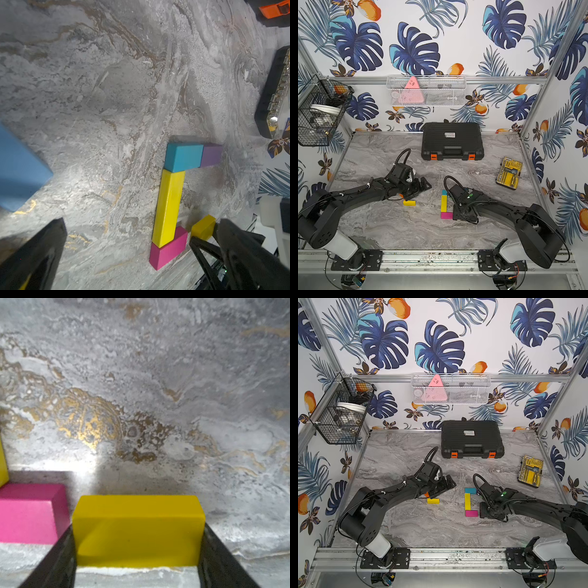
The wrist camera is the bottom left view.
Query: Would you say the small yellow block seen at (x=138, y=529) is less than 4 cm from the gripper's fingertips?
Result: yes
